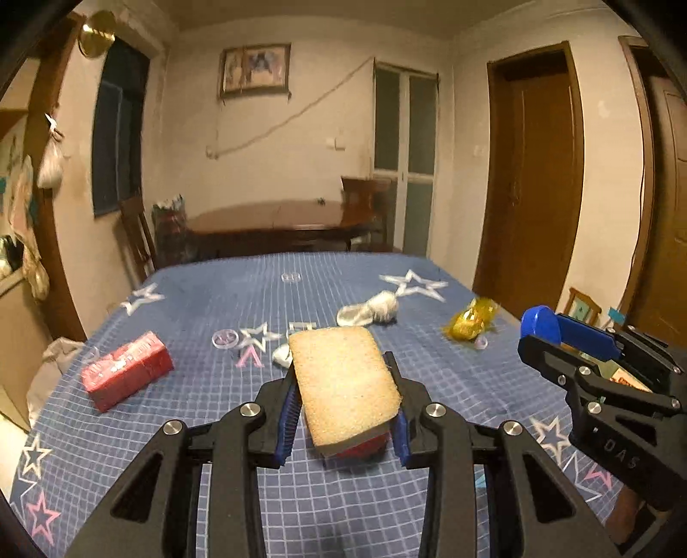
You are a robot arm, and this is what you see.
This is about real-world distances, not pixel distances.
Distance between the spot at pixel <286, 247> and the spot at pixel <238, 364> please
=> ~85.1 cm
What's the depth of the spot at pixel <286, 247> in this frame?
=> ~110.0 cm
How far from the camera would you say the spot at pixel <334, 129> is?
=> ~192.2 cm
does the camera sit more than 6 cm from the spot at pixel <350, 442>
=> yes
